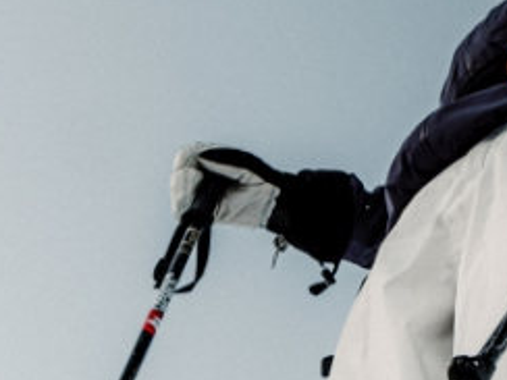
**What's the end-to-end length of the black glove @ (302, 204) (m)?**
~0.31m

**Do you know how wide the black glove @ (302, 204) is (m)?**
~0.14m

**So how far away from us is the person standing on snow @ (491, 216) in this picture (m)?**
~1.97m

